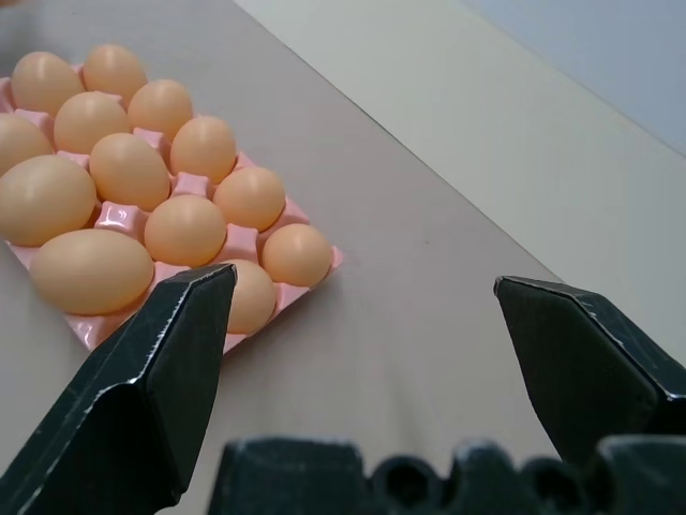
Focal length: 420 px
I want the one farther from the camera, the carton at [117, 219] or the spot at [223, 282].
The carton at [117, 219].
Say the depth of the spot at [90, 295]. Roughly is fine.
178 mm.
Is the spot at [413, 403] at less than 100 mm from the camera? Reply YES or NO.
NO.
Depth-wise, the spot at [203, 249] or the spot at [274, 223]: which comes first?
The spot at [203, 249].
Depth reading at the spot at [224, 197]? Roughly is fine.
238 mm.
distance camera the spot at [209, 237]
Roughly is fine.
212 mm.
